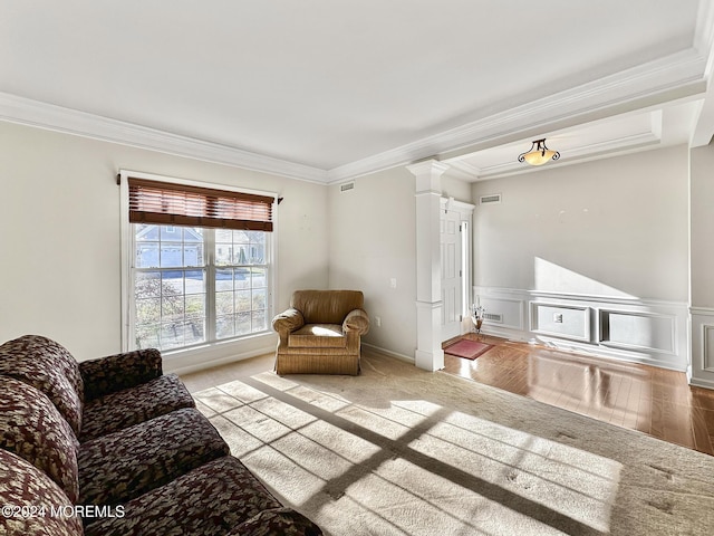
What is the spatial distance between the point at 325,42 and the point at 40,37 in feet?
5.65

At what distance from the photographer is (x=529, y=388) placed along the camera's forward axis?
3260 millimetres

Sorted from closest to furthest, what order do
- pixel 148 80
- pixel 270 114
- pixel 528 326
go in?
pixel 148 80 → pixel 270 114 → pixel 528 326

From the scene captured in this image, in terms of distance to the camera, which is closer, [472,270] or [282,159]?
[282,159]

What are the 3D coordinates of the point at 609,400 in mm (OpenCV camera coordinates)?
(2352, 1231, 2980)

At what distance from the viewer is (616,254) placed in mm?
4121

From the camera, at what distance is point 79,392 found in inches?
74.1

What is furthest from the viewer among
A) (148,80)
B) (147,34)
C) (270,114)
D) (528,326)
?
(528,326)

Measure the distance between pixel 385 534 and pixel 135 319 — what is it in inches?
124

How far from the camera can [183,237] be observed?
3.73 metres

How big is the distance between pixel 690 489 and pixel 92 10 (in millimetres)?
4289

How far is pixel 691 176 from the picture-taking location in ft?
10.8

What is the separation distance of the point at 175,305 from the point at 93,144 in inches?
70.2

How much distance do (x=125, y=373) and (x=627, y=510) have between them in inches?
122

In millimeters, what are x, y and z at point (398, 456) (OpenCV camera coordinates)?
(286, 1284, 2188)

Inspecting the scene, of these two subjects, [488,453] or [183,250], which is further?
[183,250]

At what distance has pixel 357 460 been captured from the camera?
2141 mm

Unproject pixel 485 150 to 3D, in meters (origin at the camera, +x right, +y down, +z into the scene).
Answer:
(1.31, -1.20, 3.26)

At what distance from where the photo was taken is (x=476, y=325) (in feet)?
17.4

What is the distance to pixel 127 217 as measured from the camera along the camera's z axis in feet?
10.8

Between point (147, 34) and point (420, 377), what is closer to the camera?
point (147, 34)

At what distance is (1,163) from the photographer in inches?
105

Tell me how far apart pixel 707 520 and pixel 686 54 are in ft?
8.98
